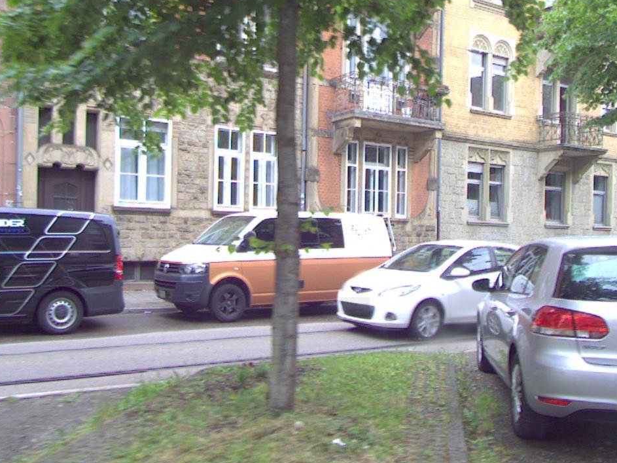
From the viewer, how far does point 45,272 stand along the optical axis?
9191 millimetres

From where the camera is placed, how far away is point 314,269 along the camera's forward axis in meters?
12.3

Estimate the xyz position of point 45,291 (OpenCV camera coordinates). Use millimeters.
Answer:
(-3852, 850, 9247)

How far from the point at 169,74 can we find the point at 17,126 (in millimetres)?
9871

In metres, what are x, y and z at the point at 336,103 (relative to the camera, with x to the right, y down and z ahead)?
(0.74, -3.33, 17.59)

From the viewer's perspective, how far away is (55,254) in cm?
918

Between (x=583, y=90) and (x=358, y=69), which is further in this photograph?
(x=583, y=90)

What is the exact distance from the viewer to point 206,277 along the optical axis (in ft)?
35.7

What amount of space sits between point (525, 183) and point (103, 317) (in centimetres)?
1637

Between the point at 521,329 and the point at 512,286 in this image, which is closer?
the point at 521,329

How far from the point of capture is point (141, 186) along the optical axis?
14907 mm

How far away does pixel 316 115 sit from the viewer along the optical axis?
17.3 m

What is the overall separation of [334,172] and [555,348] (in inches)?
533

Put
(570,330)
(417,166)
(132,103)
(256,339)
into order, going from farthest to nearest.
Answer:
(417,166) > (256,339) > (132,103) > (570,330)

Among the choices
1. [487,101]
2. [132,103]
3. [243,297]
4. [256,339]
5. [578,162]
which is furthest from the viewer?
[578,162]

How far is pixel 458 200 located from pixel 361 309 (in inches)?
433

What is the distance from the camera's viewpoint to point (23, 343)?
26.5ft

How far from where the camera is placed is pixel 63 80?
12.1 feet

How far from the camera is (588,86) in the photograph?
356 inches

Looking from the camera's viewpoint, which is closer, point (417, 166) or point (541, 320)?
point (541, 320)

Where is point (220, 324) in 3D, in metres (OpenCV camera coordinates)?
(-1.38, 1.40, 10.03)

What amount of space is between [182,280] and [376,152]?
1212cm

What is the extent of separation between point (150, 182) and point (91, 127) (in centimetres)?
191
